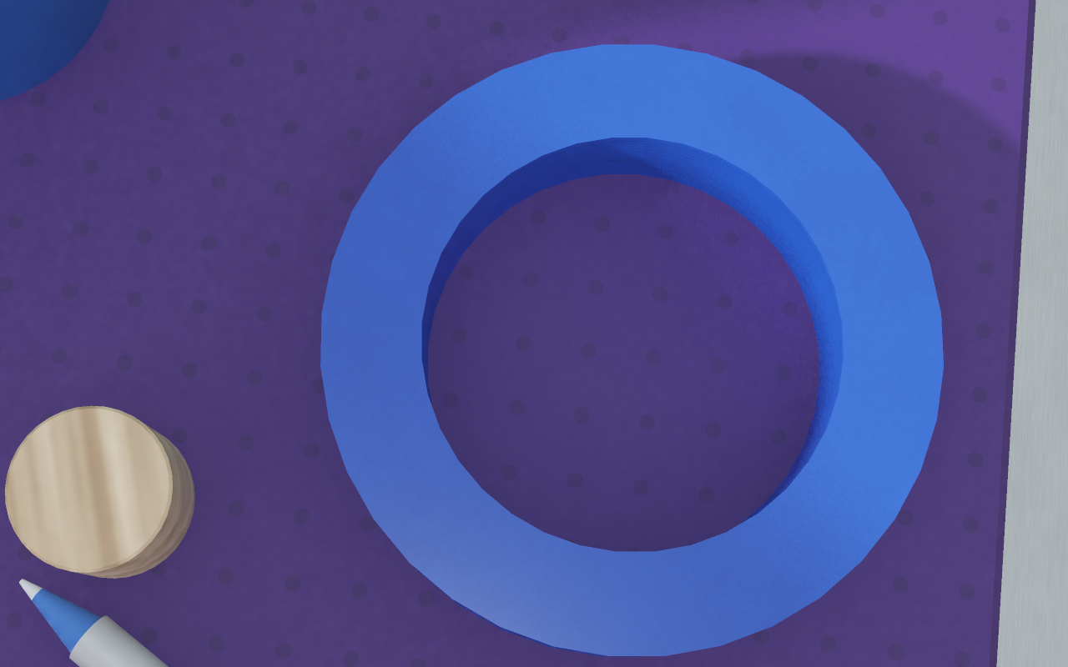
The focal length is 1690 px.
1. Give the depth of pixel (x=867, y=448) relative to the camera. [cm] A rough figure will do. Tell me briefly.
30 centimetres.
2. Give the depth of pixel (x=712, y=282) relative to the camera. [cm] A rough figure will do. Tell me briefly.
Looks like 33 centimetres.
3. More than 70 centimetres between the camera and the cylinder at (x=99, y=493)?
no
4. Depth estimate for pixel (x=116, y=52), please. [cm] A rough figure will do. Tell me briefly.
Estimated at 34 centimetres.
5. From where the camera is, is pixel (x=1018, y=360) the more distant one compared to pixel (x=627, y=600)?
yes
